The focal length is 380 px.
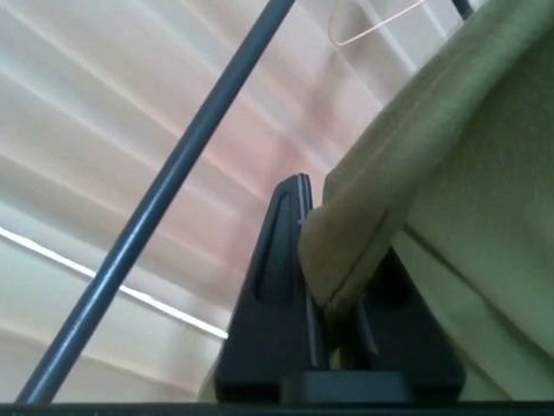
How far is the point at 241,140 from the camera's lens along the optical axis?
59.9 cm

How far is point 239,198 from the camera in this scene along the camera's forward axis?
1.973 ft

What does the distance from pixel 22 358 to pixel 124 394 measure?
15.0 centimetres

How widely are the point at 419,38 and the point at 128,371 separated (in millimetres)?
842

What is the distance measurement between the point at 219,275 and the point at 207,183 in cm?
14.7

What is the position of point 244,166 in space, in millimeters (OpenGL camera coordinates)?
(-53, 67, -604)

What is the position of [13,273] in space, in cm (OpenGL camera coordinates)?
(-30.3, -7.5, -43.6)

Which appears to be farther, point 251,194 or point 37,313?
point 251,194

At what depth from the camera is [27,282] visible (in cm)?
44.4

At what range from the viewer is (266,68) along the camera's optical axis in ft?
2.036

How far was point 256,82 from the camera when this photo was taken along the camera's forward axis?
23.98 inches

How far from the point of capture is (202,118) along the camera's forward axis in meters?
0.255

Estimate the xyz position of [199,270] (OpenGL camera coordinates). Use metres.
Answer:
(-0.118, -0.094, -0.572)

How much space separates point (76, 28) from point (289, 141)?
341mm

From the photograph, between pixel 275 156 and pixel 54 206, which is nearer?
pixel 54 206

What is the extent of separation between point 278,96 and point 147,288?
1.201ft

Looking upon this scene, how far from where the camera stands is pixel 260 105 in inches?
24.09

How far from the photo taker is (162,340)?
546mm

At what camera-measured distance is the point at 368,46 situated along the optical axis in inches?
29.17

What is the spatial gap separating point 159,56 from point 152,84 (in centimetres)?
4.1
